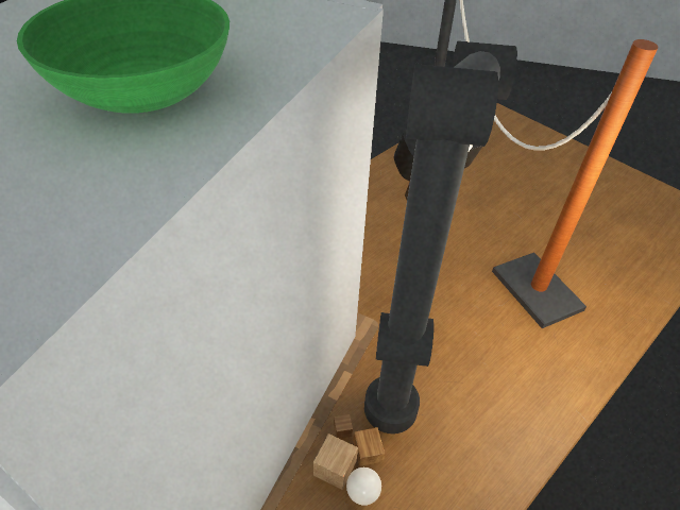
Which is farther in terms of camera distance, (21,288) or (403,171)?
(403,171)

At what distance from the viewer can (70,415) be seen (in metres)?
0.271

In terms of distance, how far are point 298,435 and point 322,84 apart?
46.1 cm

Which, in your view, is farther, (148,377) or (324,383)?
(324,383)

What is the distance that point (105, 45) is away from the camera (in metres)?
0.393

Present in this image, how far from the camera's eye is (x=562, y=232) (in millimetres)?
798

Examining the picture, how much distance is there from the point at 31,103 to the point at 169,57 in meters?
0.096

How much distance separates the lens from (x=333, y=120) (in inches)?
18.20

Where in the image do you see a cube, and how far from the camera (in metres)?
[342,426], 0.715 metres

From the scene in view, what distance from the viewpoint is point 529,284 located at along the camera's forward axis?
0.900 m

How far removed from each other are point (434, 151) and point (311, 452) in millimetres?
449

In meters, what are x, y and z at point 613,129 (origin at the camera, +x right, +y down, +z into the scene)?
(0.328, -0.151, 0.671)

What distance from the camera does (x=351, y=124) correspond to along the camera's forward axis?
50.7 centimetres

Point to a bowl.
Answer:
(125, 50)

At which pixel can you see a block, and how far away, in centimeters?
(335, 461), 66.3 centimeters

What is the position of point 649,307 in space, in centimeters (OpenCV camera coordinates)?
(49.5, 8.4, 89.4)

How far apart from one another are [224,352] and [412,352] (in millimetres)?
258

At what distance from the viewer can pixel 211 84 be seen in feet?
1.276

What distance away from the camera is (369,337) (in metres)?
0.836
